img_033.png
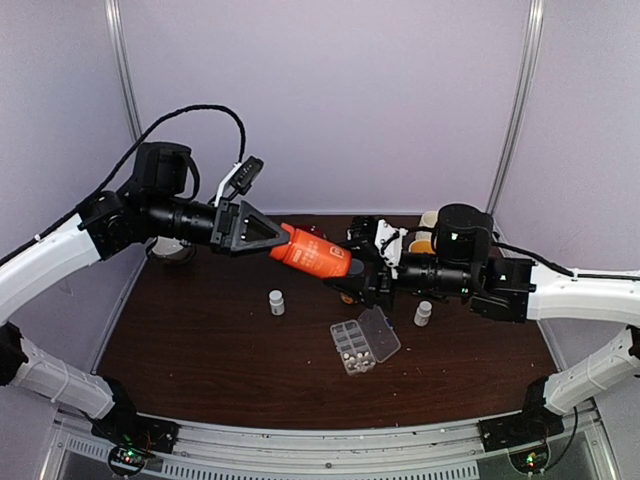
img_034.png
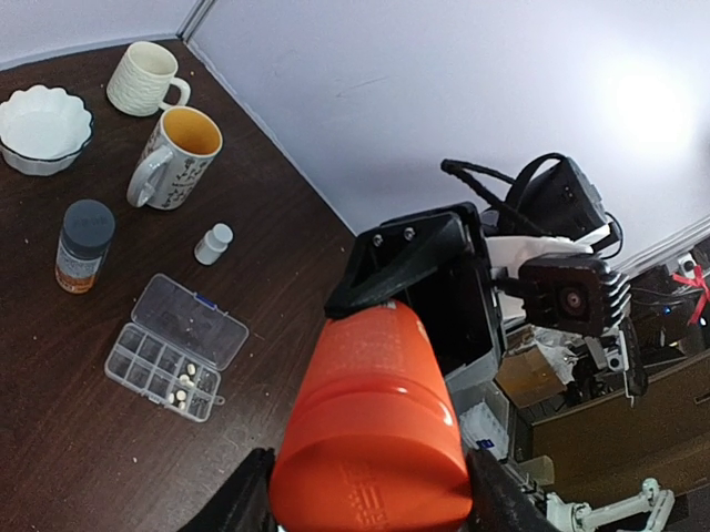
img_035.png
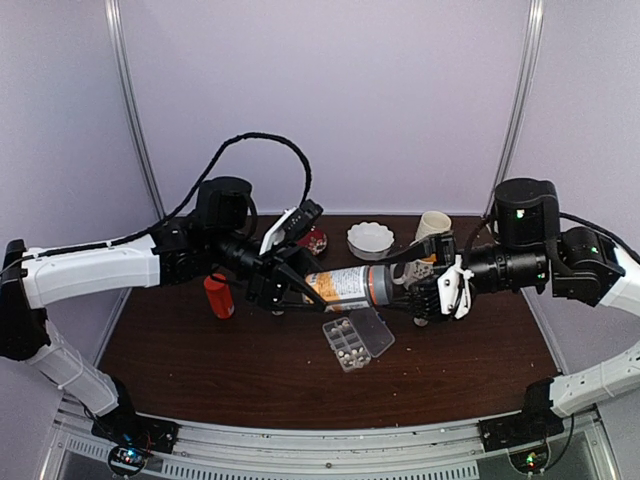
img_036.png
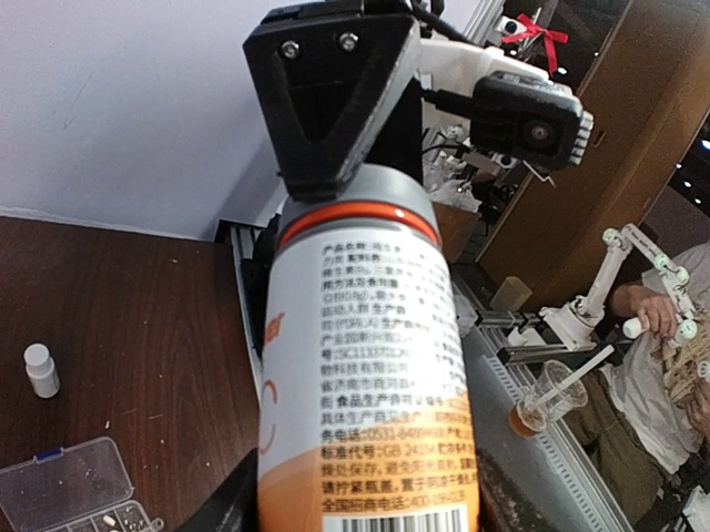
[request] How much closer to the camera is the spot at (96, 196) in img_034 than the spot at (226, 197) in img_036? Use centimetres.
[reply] 27.5cm
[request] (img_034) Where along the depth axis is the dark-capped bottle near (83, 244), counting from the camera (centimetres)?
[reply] 26.1cm
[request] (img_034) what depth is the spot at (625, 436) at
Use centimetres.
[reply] 212.9cm
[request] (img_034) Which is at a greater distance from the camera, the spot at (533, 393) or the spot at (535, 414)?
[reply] the spot at (535, 414)
